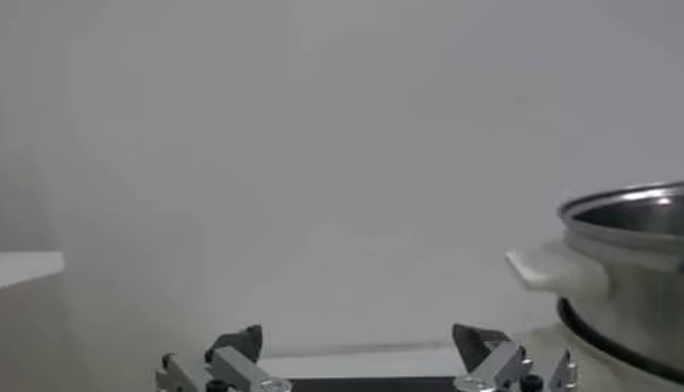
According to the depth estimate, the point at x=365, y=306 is 0.656 m from the camera.
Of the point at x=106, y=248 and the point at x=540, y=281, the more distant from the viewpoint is the point at x=106, y=248.
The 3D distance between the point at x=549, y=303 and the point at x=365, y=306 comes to 0.244 m.
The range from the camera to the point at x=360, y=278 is 0.653 m.
